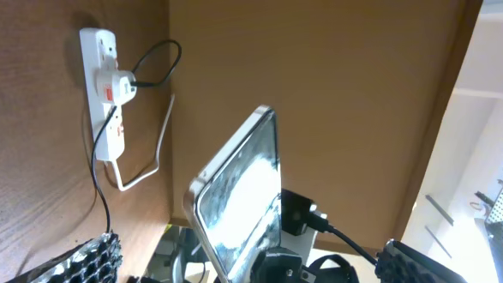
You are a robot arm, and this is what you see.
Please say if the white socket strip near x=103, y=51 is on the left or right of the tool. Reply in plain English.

It's left for the white socket strip near x=103, y=51.

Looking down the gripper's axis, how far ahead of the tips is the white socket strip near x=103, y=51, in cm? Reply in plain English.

Close to 36.2 centimeters.

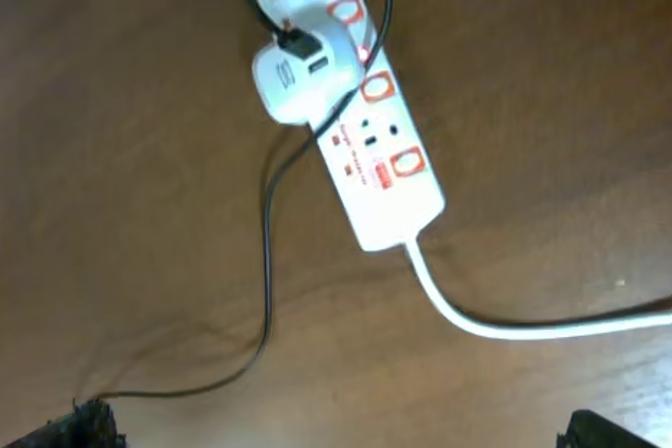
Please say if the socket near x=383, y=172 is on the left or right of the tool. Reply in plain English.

It's right for the socket near x=383, y=172.

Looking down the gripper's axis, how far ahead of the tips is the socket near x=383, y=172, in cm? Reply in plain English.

Close to 24.5 centimeters.

